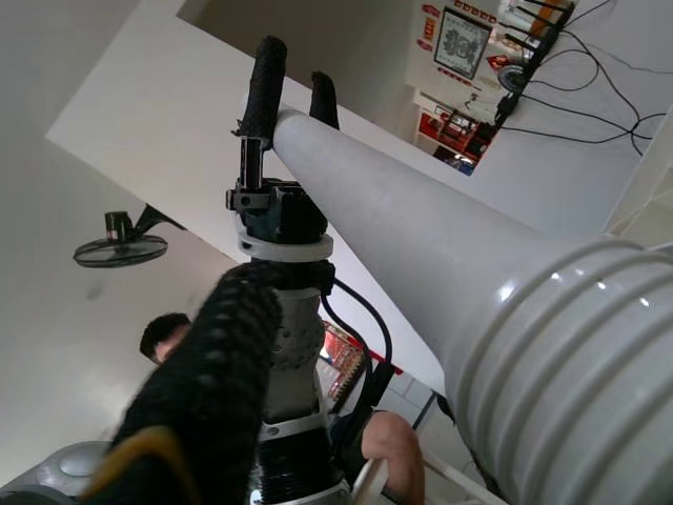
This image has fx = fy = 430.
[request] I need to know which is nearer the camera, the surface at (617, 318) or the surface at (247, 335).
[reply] surface at (247, 335)
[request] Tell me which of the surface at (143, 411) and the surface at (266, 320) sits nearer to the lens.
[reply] surface at (143, 411)
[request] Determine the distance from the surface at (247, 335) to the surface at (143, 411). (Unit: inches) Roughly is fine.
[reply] 1
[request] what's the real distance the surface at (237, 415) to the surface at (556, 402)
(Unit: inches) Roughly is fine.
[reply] 4
